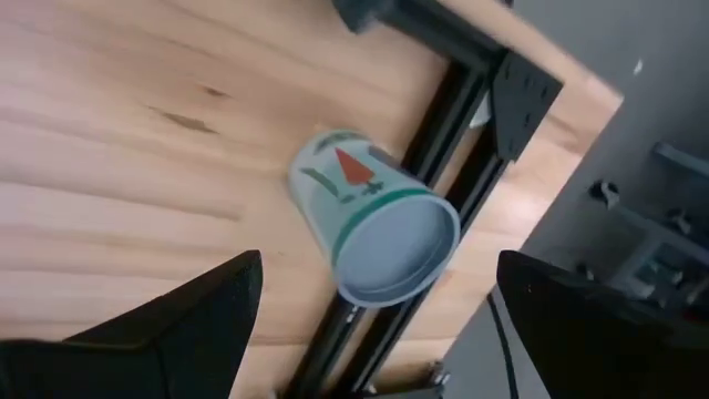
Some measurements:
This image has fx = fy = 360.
what is distance of the surface at x=57, y=94 to the camera
Options: 3.8 cm | 7.7 cm | 15.5 cm | 31.1 cm
15.5 cm
Is the surface at x=312, y=190 or is the green-labelled can at x=371, y=216 the farther one from the camera?
Options: the surface at x=312, y=190 | the green-labelled can at x=371, y=216
the surface at x=312, y=190
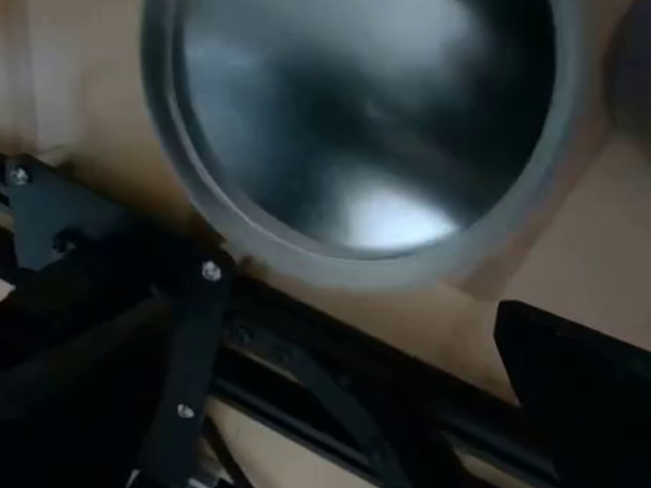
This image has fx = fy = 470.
what is distance of the surface at x=6, y=75 to the camera
Options: 22.2 cm | 12.5 cm
22.2 cm
Is the surface at x=26, y=153 or is the surface at x=582, y=299 the farther one from the camera?
Options: the surface at x=26, y=153 | the surface at x=582, y=299
the surface at x=26, y=153
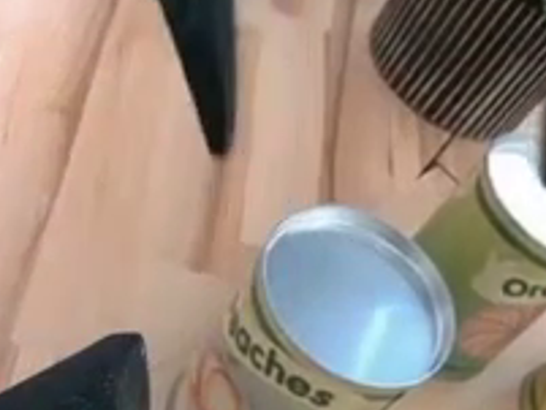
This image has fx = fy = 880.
what is distance of the cans at x=324, y=346 to the camera
Options: 26.2 cm | 13.2 cm
26.2 cm
Is the surface at x=525, y=389 or is the surface at x=349, y=362 the farther one from the camera?
Options: the surface at x=349, y=362 | the surface at x=525, y=389
the surface at x=525, y=389
